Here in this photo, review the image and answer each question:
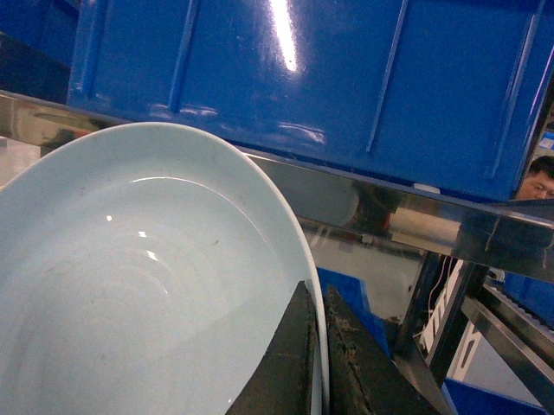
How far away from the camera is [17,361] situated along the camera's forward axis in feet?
0.419

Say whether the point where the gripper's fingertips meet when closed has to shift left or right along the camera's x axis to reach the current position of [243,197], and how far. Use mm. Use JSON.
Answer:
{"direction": "left", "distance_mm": 22}

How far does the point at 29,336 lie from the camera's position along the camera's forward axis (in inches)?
5.19

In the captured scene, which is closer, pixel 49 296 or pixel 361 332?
pixel 361 332

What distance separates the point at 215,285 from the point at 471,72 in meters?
0.257

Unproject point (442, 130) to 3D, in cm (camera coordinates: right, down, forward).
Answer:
(12.4, -6.6, 26.7)

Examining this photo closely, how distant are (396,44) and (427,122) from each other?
66 mm

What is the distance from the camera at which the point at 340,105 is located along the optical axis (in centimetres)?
28.3

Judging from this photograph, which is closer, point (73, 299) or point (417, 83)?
point (73, 299)

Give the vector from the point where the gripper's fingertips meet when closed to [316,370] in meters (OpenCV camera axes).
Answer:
(0.000, 0.017, -0.013)

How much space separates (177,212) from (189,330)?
45mm

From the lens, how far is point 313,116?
0.288 metres

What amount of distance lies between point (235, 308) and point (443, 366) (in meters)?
1.006

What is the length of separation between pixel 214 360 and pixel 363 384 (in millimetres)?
60

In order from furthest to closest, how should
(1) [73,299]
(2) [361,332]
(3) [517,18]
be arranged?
(3) [517,18] → (1) [73,299] → (2) [361,332]

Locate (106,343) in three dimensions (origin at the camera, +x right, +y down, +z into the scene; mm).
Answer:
(-62, 46, 123)

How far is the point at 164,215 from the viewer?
137mm

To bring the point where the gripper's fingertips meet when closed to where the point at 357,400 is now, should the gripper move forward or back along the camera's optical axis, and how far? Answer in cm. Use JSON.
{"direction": "back", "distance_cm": 3.7}

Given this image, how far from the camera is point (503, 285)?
0.954 metres

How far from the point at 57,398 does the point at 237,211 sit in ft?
0.295

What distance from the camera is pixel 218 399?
0.102 meters

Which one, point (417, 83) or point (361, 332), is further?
point (417, 83)

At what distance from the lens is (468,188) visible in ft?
0.867

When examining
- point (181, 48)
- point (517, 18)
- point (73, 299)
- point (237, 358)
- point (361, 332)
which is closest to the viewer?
point (361, 332)

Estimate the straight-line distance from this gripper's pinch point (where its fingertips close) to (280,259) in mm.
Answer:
14

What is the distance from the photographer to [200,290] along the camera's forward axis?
121mm

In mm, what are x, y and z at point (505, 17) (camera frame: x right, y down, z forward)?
(164, -146, 253)
